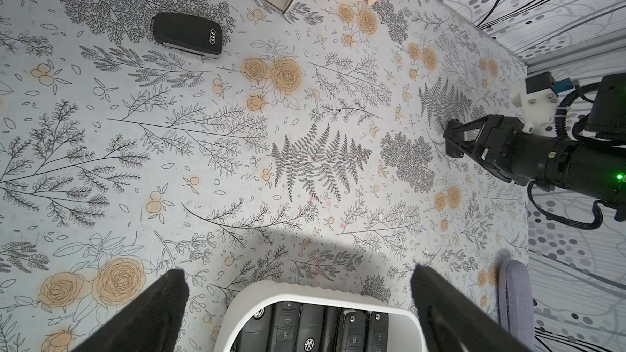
To pass between the fob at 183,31 and the black car key at 378,328 without going around either, which side of the black car key at 378,328 should the fingers skim past, right or left? -> left
From the camera's view, which side of the fob faces away from the black car key at 378,328, left or right, so a sideways reach there won't hit the black car key at 378,328? -> left
